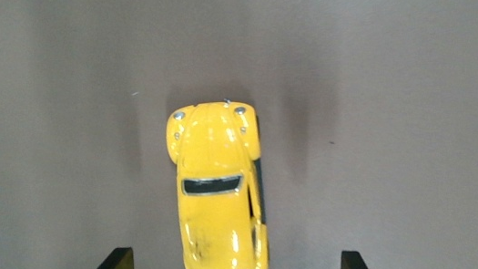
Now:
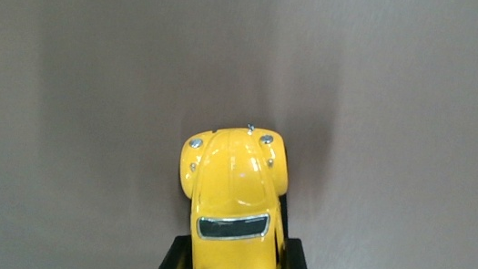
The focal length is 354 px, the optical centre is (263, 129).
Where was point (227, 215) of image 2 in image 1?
moved
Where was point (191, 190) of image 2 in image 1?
moved
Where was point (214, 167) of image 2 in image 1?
moved
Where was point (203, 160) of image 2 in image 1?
moved
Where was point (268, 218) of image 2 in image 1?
moved
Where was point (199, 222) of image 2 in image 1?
moved
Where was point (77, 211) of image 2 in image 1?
out of view
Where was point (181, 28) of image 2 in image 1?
out of view
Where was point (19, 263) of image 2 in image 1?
out of view
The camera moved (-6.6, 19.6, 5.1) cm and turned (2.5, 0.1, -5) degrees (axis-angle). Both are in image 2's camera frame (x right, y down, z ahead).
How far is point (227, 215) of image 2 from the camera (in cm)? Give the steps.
Same point in image 1: it moved, so can't triangulate
Estimated depth ≈ 14.2 cm
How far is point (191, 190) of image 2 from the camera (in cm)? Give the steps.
Same point in image 1: it moved, so can't triangulate
Estimated depth ≈ 15.5 cm
